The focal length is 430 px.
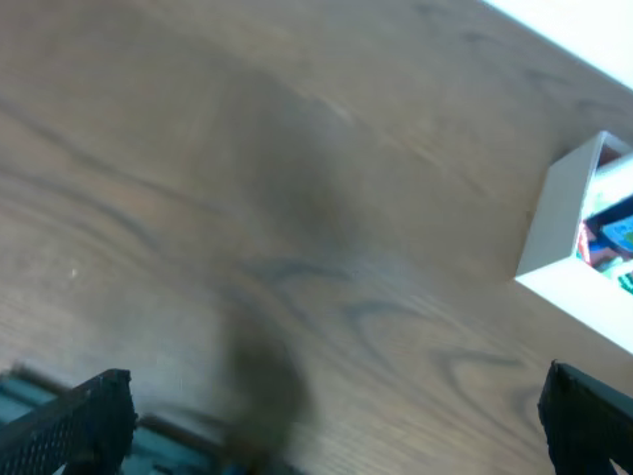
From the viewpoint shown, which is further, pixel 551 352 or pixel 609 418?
pixel 551 352

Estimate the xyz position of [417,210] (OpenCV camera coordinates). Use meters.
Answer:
(0.119, -0.032, 0.502)

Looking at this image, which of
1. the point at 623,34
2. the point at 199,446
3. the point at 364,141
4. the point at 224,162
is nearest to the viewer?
the point at 199,446

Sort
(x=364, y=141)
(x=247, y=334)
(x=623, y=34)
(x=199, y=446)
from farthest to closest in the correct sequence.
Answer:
(x=623, y=34), (x=364, y=141), (x=247, y=334), (x=199, y=446)

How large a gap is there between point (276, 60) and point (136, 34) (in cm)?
16.1

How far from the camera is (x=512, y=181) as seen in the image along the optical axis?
55.5 cm

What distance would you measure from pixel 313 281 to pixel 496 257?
229mm

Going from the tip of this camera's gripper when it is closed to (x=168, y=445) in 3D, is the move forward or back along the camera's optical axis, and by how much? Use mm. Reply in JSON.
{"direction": "forward", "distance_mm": 263}

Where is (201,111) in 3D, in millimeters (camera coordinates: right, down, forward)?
(-128, -140, 479)

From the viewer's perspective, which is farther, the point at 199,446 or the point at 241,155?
the point at 241,155

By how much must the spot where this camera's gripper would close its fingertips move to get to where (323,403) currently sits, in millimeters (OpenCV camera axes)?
(5, 121, 306)

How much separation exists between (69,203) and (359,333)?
0.31 meters

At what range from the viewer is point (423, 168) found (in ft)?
1.73

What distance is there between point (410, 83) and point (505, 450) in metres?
0.45

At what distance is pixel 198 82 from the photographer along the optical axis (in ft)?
1.61

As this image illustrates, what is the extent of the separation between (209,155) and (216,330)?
18.6 cm

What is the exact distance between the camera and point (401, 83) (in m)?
0.57

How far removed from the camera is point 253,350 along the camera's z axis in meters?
0.40

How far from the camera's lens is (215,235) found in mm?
433

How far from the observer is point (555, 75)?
65.2 cm

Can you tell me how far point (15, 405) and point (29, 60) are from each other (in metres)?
0.34

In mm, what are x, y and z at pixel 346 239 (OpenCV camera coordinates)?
(33, 2, 467)

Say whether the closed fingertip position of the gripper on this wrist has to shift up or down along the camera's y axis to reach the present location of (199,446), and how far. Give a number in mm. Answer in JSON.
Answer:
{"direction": "down", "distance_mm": 144}

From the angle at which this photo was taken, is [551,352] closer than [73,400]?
No

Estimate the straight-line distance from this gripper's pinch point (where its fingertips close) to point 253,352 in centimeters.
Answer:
32.1

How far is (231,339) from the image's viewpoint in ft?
1.32

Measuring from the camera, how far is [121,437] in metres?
0.09
